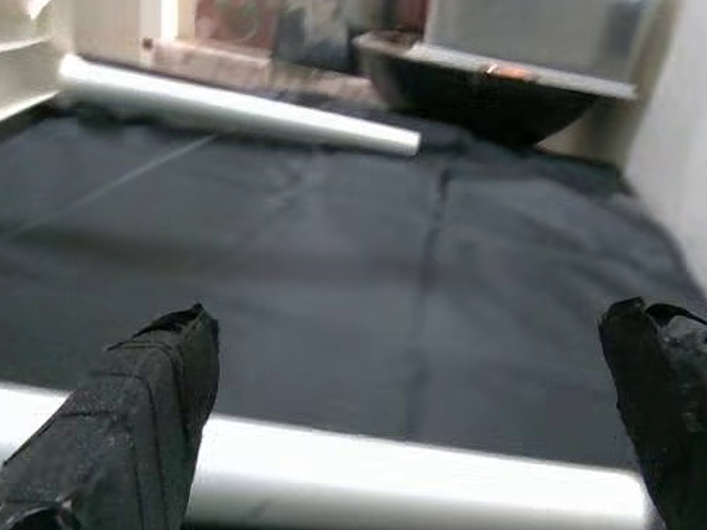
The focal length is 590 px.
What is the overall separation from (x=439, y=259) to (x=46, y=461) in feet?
1.428

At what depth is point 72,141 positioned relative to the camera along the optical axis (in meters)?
0.579

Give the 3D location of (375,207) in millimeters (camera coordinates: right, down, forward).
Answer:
(21, -55, 571)

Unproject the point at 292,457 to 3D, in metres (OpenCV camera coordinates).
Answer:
(-0.023, 0.071, 0.221)

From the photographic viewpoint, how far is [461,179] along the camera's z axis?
0.708 meters

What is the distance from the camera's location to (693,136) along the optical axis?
63.2cm

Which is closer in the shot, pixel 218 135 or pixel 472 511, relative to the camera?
pixel 472 511

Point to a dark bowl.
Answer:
(491,97)

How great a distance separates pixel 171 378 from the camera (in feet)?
0.273

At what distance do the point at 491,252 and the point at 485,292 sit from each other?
0.280 feet

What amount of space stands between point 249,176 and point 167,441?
524 millimetres

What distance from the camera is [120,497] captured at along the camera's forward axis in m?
0.067

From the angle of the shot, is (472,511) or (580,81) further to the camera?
(580,81)

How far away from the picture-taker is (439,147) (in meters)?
0.763

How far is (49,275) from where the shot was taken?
0.349 meters

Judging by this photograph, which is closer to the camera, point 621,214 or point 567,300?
point 567,300

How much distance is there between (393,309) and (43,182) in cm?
29.7

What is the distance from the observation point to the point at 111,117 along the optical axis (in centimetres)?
66.0
